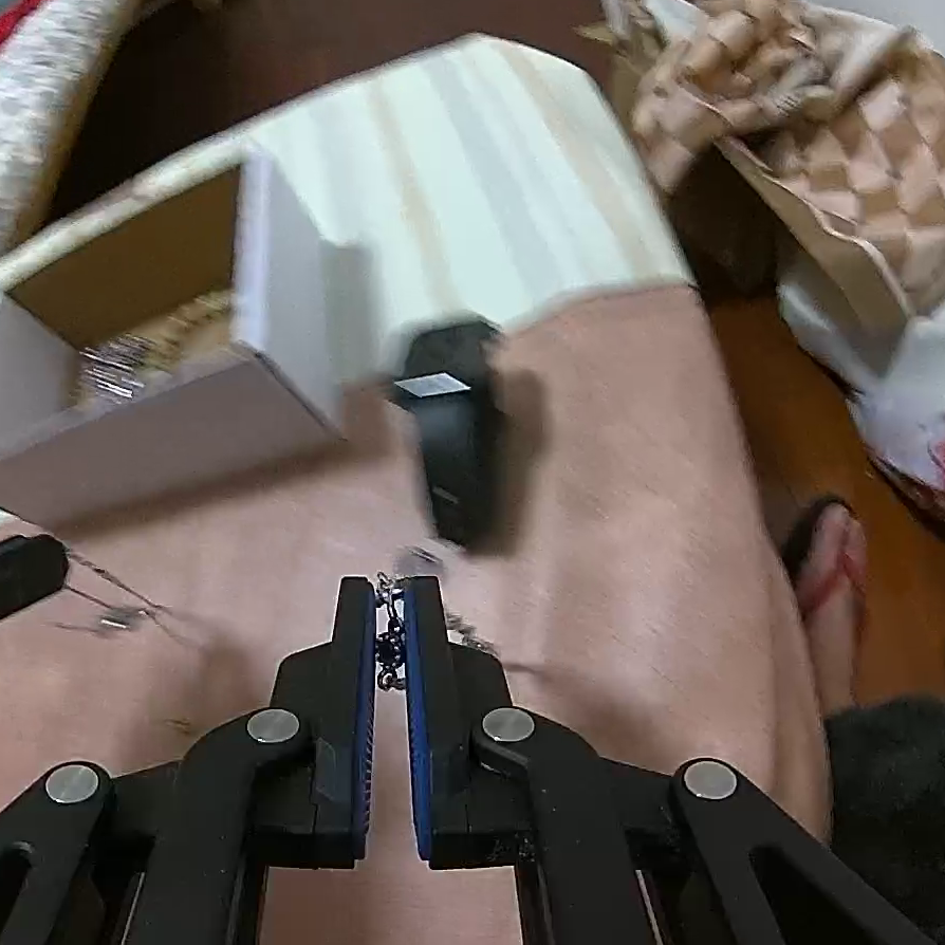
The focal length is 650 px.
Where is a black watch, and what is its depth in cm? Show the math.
Pixel: (447, 391)
Edges: (443, 326), (451, 541)
Size in pixels = √((451 - 443)² + (541 - 326)²) = 215 px
True size ≈ 7.1 cm
Depth = focal length × true size / size in pixels = 650 × 7.1 / 215 = 21.5 cm
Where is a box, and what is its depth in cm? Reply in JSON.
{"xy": [254, 401], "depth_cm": 23.2}
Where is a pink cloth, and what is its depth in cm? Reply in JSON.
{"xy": [635, 606], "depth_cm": 19.4}
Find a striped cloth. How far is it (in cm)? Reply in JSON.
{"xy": [477, 177], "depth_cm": 30.7}
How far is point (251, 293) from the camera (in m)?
0.22
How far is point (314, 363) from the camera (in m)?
0.26
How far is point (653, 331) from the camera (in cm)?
23.8
